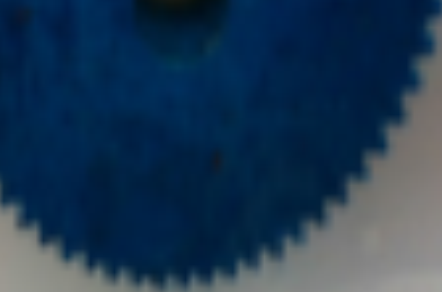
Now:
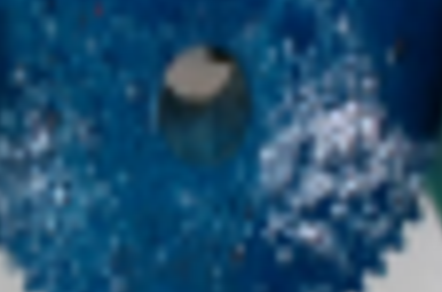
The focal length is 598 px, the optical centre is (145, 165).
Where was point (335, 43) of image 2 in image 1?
moved
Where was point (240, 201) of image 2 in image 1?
moved
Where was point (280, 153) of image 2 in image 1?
moved
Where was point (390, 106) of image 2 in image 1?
moved
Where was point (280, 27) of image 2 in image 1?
moved
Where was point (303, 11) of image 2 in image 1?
moved
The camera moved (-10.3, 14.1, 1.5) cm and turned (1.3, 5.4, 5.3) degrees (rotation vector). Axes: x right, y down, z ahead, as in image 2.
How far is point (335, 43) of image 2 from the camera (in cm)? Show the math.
Match in image 1: it moved, so can't triangulate
Depth: about 9.2 cm
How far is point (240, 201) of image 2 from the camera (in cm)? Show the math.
Match in image 1: it moved, so can't triangulate
Depth: about 10.6 cm
